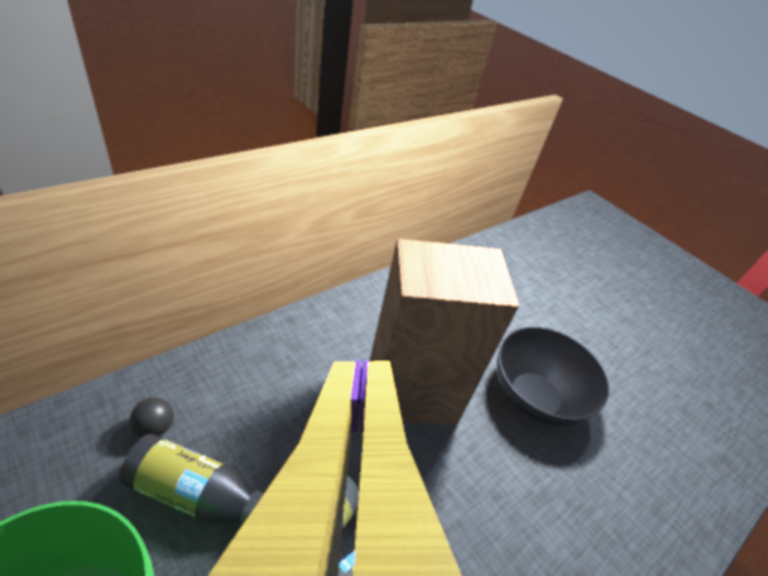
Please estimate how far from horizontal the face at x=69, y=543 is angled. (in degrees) 74
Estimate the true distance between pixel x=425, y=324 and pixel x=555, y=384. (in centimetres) 27.5
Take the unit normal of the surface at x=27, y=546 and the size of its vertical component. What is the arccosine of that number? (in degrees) 80
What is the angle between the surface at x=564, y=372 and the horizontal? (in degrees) 45
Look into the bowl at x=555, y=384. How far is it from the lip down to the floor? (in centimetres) 5.2
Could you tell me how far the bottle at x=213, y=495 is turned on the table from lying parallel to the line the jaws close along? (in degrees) 20
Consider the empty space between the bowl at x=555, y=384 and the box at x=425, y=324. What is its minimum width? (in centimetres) 4.3
